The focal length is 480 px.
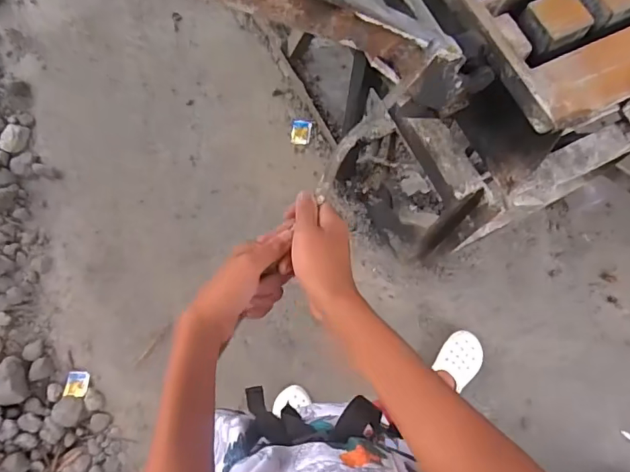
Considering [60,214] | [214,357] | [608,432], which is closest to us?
[214,357]

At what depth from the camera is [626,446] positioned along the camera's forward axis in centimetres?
126.9

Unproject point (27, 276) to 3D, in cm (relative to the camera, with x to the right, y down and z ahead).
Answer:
(-82.2, 11.6, 137.0)

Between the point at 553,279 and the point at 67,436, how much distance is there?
4.606 feet

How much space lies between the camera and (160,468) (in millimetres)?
355

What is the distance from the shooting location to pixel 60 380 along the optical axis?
130.7 centimetres

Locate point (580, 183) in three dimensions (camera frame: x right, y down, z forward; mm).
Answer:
(689, -136, 1233)

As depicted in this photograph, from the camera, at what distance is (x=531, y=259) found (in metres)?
1.368

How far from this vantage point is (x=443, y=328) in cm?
134.6

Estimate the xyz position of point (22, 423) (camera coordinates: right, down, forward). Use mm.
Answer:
(-756, 485, 1237)

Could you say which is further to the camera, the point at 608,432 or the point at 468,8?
the point at 608,432

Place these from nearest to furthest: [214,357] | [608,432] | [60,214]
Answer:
[214,357], [608,432], [60,214]

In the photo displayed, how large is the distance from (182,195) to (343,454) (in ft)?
3.840

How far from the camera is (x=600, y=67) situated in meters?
0.630

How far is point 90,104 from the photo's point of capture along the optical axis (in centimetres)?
150.3

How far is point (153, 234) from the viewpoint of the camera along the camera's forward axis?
1406 mm

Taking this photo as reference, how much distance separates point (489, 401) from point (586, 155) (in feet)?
2.403

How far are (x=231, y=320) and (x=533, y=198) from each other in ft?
2.075

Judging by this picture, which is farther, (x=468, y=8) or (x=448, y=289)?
(x=448, y=289)

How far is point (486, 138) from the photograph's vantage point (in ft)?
2.622

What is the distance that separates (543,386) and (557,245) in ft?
1.340

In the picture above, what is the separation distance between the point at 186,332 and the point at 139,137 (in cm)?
122.5
